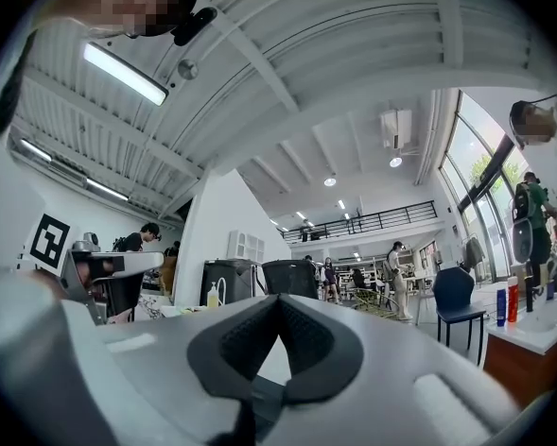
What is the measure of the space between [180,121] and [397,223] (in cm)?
726.0

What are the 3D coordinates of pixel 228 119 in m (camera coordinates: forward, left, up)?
(1.481, 0.624, 1.289)

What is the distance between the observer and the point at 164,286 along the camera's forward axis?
4.821ft

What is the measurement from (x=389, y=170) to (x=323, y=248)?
4.555 meters

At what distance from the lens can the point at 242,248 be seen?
9.967ft

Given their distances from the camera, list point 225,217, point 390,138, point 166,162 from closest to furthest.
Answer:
point 166,162 → point 225,217 → point 390,138

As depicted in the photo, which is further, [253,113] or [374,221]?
[374,221]

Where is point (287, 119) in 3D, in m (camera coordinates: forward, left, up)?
(1.291, -0.089, 1.085)

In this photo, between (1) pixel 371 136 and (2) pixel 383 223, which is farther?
(2) pixel 383 223

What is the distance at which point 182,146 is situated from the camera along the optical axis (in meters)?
1.798

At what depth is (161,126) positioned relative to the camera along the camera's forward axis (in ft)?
4.615

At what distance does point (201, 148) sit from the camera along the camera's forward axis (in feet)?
6.161

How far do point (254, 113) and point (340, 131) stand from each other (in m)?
4.077

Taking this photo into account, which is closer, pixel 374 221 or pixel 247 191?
pixel 247 191

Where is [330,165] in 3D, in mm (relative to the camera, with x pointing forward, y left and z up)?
(5632, -2227, 2453)

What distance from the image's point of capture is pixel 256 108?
4.477 feet

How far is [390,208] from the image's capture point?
5176mm

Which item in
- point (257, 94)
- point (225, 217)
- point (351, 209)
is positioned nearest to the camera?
point (257, 94)

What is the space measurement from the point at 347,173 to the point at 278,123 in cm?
579.9

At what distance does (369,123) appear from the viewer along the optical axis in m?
3.542

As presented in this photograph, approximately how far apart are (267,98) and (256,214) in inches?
118.50

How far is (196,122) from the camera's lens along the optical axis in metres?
1.454

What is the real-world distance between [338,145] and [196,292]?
591.1 cm
